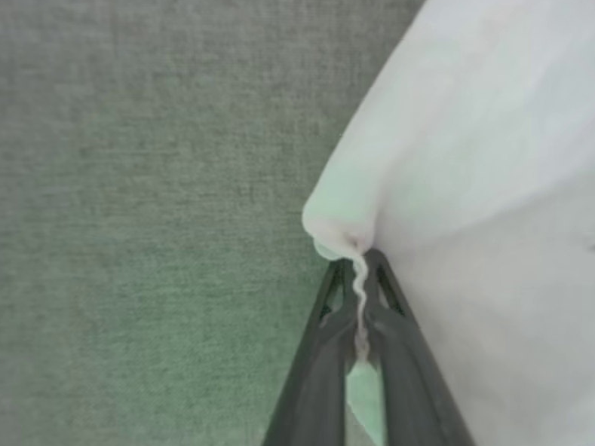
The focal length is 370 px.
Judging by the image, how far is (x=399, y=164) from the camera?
88mm

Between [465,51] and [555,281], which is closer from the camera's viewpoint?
[465,51]

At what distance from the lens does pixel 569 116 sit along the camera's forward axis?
0.083 meters

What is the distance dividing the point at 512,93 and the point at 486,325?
6.5 centimetres

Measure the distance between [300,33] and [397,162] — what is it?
3.7 cm

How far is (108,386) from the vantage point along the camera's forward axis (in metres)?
0.114

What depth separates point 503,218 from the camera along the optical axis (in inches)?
3.72

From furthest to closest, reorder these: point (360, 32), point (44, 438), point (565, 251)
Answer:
point (44, 438) > point (565, 251) > point (360, 32)

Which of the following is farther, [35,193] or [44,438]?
[44,438]

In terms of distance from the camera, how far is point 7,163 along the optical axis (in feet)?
0.317

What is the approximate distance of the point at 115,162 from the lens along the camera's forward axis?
0.092 m

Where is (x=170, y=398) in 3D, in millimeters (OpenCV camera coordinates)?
(-36, 50, 114)

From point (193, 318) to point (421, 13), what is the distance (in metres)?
0.093

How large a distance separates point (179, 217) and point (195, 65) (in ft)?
0.116

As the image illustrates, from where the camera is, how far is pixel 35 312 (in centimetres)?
10.8

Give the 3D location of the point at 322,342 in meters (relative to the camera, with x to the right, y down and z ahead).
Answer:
(0.005, 0.023, 0.071)

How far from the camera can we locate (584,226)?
95mm
